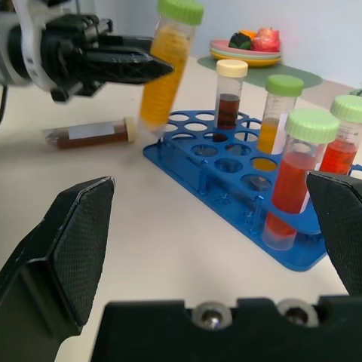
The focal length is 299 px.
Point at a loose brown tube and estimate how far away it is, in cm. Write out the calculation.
Pixel: (93, 133)
Endpoints: (48, 139), (135, 129)
Apparent span = sqrt((135 - 48)^2 + (139 - 129)^2) = 88 px
Real span: about 10.8 cm
Distance from the camera = focal length * real span / apparent span = 299 * 10.8 / 88 = 36.7 cm
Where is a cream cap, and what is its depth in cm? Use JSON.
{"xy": [232, 69], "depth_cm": 31.2}
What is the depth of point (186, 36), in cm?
24.1
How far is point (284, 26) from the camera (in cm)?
79.4
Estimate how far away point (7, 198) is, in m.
0.297
